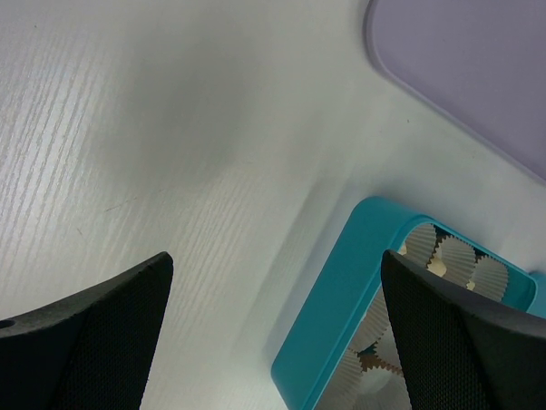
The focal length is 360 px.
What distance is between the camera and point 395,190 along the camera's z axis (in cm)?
29.3

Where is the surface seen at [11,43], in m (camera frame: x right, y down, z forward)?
(-0.129, -0.080, 0.177)

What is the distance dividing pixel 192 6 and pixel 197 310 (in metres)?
0.195

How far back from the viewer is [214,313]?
0.260 meters

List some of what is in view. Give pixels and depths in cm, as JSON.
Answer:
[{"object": "box", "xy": [345, 292], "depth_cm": 25.5}]

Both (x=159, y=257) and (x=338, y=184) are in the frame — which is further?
(x=338, y=184)

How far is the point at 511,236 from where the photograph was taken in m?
0.367

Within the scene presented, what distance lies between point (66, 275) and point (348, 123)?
8.36 inches

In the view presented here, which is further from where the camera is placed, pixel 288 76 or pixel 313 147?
pixel 313 147

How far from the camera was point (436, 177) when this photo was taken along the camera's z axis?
12.05 inches

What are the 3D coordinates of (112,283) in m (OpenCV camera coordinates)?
(-0.049, 0.024, 0.109)

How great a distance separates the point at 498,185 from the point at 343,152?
0.598ft

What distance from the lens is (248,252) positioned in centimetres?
25.7

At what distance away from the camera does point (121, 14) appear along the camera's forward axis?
191mm

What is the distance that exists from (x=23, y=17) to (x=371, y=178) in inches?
9.33

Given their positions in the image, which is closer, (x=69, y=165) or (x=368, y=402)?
(x=69, y=165)

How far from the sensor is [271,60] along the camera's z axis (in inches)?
8.94

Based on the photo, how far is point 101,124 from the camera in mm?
201
